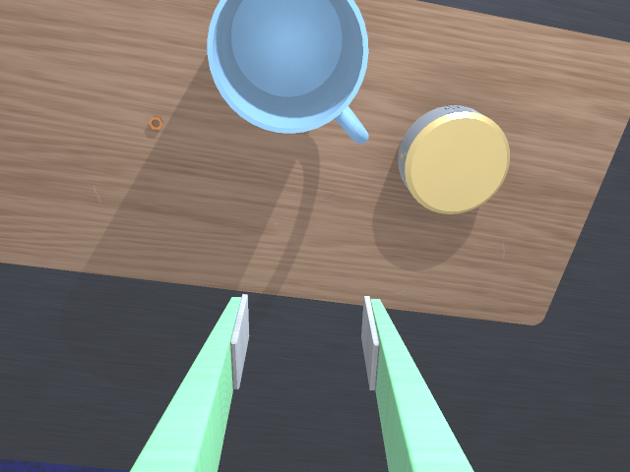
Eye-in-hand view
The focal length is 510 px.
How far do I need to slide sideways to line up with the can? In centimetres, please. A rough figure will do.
Right 11 centimetres
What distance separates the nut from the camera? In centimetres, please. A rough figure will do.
Roughly 41 centimetres
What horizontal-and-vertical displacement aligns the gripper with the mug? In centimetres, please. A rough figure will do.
Left 1 centimetre, up 5 centimetres
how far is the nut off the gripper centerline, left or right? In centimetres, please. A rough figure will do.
Left 12 centimetres
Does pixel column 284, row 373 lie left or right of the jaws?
Left
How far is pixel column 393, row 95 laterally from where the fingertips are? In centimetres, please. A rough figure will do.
Right 7 centimetres
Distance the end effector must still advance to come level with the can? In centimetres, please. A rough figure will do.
Roughly 27 centimetres
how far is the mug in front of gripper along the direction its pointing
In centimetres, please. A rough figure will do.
Roughly 29 centimetres
